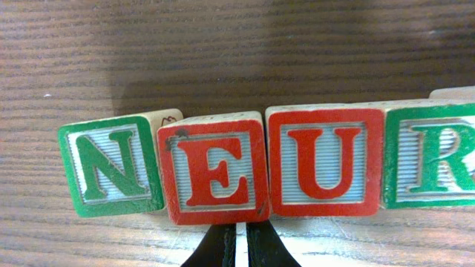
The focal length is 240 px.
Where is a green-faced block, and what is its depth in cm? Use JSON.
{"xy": [107, 145], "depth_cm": 7.0}
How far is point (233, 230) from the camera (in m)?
0.08
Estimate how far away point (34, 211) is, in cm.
11.0
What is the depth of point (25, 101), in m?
0.10
